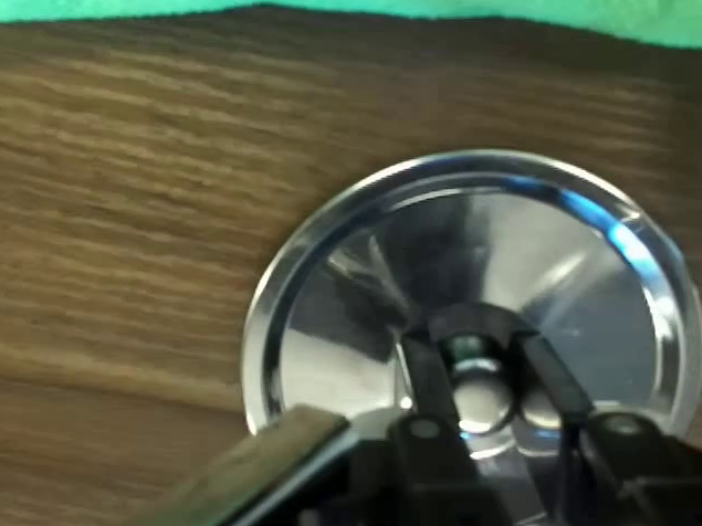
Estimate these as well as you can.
What depth does the camera see the knob seen at 482,401 at?
A) 40.2 centimeters B) 25.3 centimeters C) 15.9 centimeters D) 63.8 centimeters

C) 15.9 centimeters

At what distance from the camera does the spot at pixel 29,202 appear?
A) 16.5 centimeters B) 2.8 centimeters C) 9.1 centimeters D) 5.1 centimeters

A) 16.5 centimeters

Depth to the spot at pixel 351,118, please.
A) 55.4 centimeters B) 29.6 centimeters C) 8.4 centimeters D) 15.8 centimeters

D) 15.8 centimeters

Can you tell how far the spot at pixel 384,357 is from the camera?
A) 10.4 centimeters B) 16.9 centimeters C) 6.4 centimeters D) 3.9 centimeters

B) 16.9 centimeters

Depth reading at the spot at pixel 117,271?
A) 16.8 centimeters B) 29.9 centimeters C) 9.5 centimeters D) 5.3 centimeters

A) 16.8 centimeters

Looking at this photo, what's the depth of the spot at pixel 168,252?
A) 11.0 centimeters B) 7.3 centimeters C) 16.7 centimeters D) 25.3 centimeters

C) 16.7 centimeters

Give me the range from the camera to the spot at pixel 58,176.
A) 9.8 centimeters B) 45.3 centimeters C) 27.2 centimeters D) 16.3 centimeters

D) 16.3 centimeters

What is the depth value of the spot at pixel 505,116?
A) 24.1 centimeters B) 10.2 centimeters C) 6.6 centimeters D) 15.7 centimeters

D) 15.7 centimeters

